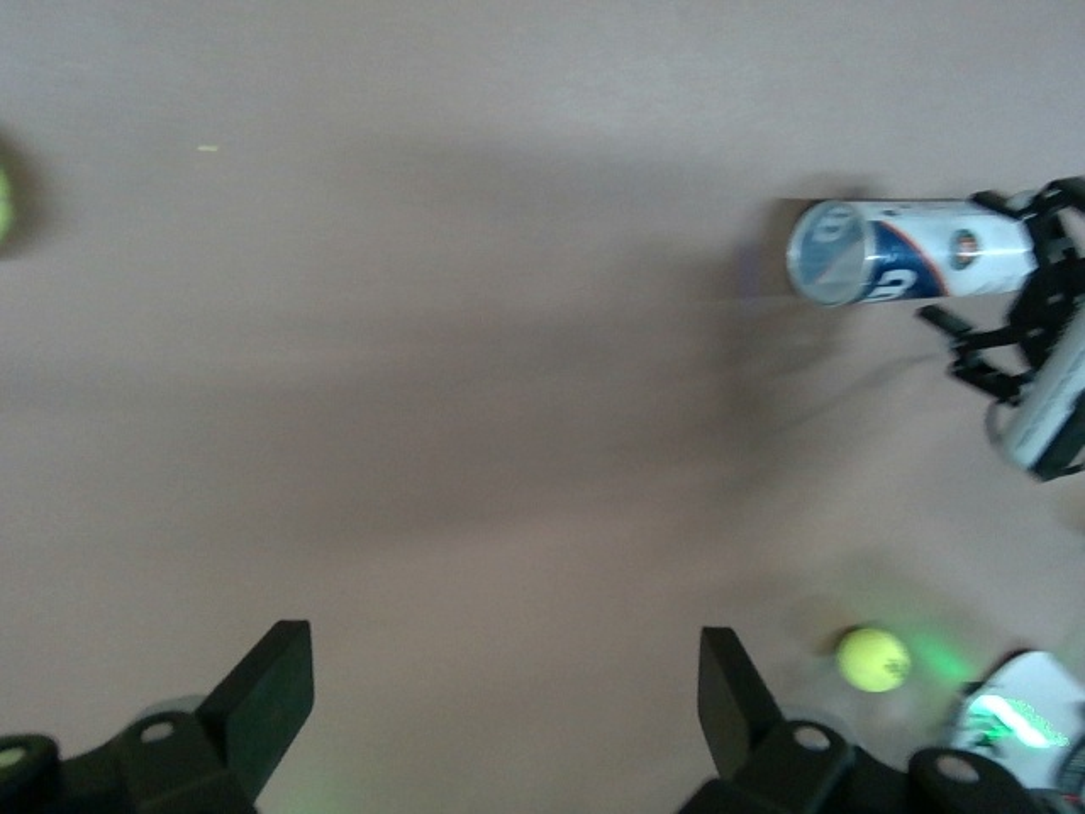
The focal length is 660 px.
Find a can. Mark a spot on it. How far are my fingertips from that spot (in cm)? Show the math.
Where the fingertips would meet: at (506, 662), depth ≈ 16.4 cm
Can: at (853, 250), depth ≈ 44.3 cm
Ahead = object depth - fingertip depth = 44.3 - 16.4 = 27.9 cm
Right of the fingertips ≈ 21.8 cm
Down from the fingertips ≈ -17.4 cm
Straight-line distance = √(ahead² + right² + down²) = √(27.9² + 21.8² + (-17.4)²) = 39.5 cm
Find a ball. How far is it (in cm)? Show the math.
Pixel: (872, 657)
Edge pixels: (873, 628), (873, 691)
Size in the image = 691 - 628 = 63 px
Physical size ≈ 6.4 cm
Distance from the camera = focal length · physical size / size in the image = 660 · 6.4 / 63 = 67.0 cm
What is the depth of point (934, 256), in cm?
45.2
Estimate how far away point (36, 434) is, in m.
0.362
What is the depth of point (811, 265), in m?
0.481
